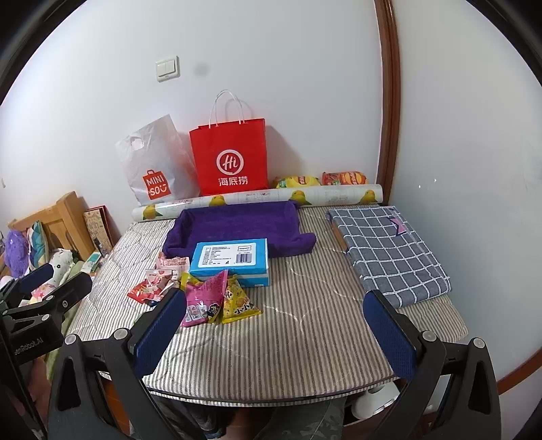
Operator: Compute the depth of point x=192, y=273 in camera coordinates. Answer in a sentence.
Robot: I'd estimate 382 mm.
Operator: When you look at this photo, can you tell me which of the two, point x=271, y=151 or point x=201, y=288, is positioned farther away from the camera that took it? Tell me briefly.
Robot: Point x=271, y=151, I'd say.
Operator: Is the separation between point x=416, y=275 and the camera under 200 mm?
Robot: No.
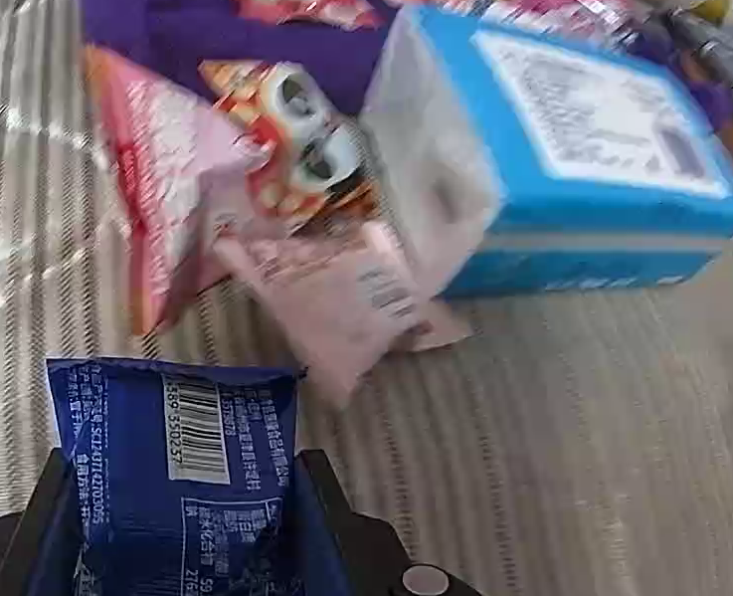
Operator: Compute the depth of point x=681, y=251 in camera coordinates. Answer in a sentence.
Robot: I'd estimate 238 mm.
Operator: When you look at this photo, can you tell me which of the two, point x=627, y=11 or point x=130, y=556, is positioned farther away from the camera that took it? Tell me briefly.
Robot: Point x=627, y=11, I'd say.
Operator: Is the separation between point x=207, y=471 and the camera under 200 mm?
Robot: Yes.
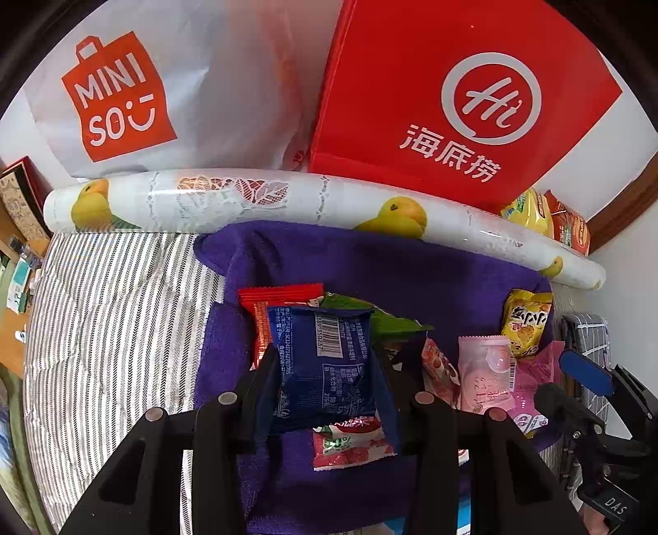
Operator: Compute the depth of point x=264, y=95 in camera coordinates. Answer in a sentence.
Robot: I'd estimate 135 mm.
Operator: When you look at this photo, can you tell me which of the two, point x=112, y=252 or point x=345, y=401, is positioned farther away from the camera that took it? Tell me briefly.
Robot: Point x=112, y=252, I'd say.
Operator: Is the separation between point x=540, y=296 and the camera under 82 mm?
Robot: No.
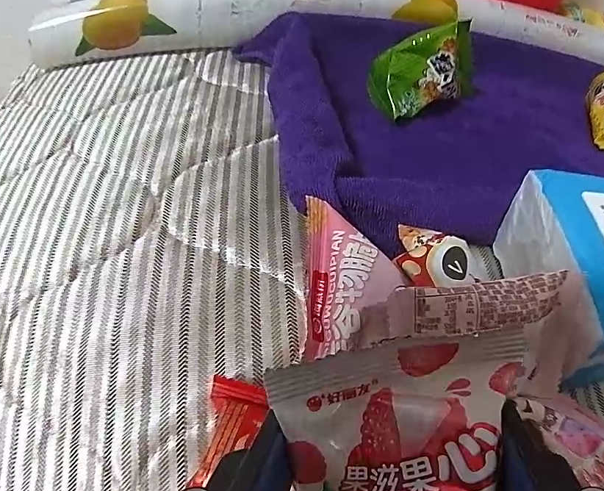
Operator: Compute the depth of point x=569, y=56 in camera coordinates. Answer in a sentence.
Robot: I'd estimate 347 mm.
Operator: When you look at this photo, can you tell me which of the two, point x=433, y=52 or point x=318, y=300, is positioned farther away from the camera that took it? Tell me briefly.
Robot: Point x=433, y=52, I'd say.
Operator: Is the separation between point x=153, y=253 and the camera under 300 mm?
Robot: Yes.
